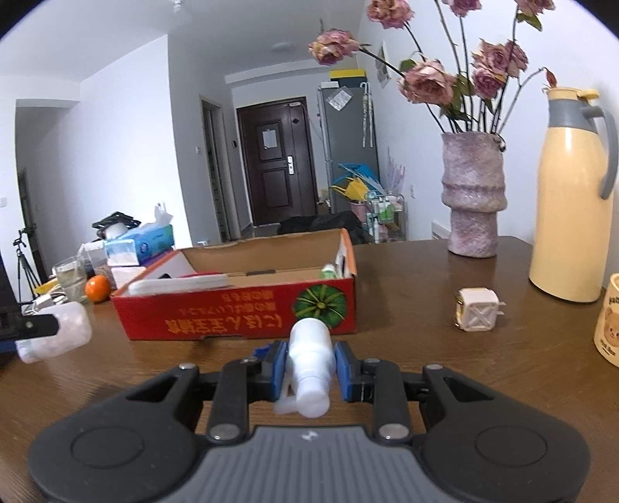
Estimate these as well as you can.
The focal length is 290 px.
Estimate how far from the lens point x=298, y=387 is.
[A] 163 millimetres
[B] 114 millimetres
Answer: [B] 114 millimetres
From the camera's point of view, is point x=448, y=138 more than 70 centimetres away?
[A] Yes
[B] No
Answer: [B] No
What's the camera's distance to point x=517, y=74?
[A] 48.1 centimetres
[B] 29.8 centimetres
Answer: [B] 29.8 centimetres
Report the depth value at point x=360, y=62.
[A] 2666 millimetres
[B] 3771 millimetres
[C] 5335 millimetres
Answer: [A] 2666 millimetres
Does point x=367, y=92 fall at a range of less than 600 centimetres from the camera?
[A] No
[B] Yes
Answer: [B] Yes
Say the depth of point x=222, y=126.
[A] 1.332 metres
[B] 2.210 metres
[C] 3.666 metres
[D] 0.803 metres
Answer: [C] 3.666 metres
